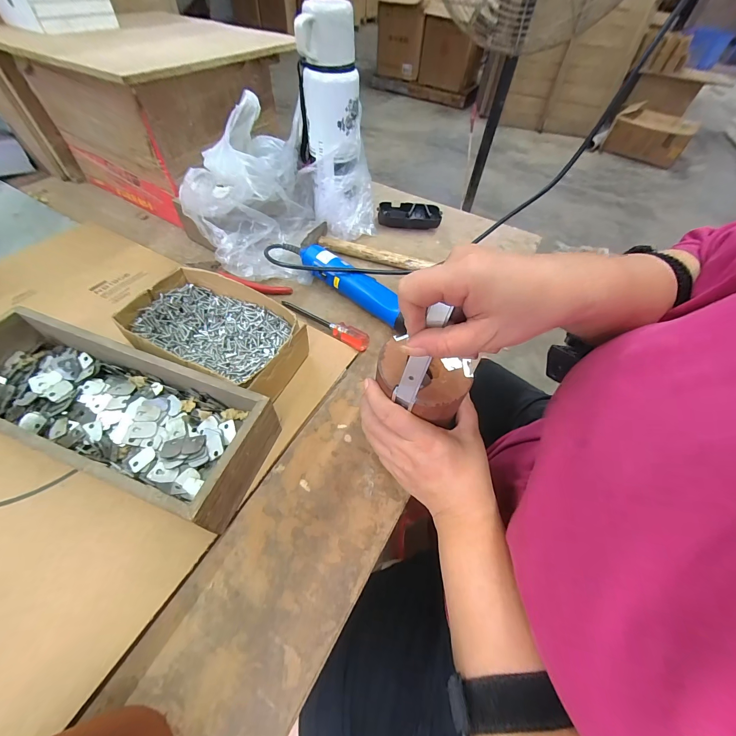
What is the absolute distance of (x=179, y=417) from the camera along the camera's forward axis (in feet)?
0.918

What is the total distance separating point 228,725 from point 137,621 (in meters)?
0.091

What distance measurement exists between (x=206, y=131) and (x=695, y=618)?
0.645 m

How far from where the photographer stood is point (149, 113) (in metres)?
0.388

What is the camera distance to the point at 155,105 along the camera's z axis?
1.270ft

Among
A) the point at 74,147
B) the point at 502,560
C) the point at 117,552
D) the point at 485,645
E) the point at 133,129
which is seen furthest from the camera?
the point at 74,147

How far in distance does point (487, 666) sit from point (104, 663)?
0.246 metres

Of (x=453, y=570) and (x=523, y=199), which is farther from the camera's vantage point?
(x=523, y=199)

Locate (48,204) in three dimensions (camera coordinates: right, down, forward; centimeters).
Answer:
(-53.7, -27.5, 52.8)

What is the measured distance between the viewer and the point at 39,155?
1.856ft

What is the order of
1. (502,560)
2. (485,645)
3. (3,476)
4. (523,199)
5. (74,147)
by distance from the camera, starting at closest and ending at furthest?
(485,645)
(502,560)
(3,476)
(74,147)
(523,199)

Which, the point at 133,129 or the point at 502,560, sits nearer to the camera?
the point at 502,560

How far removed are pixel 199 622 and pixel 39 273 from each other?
18.90 inches

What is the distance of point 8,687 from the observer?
0.198 meters

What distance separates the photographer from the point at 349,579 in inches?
9.92

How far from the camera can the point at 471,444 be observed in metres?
0.257

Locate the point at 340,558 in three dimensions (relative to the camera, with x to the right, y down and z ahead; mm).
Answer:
(-23, 158, 261)

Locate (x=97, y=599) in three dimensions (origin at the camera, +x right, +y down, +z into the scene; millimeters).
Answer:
(-195, 167, 226)

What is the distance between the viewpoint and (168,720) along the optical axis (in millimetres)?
203

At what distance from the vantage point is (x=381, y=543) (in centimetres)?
26.8

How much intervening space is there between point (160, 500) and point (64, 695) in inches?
5.05

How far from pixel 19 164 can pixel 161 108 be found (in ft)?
1.358

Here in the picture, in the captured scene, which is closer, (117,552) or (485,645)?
(485,645)
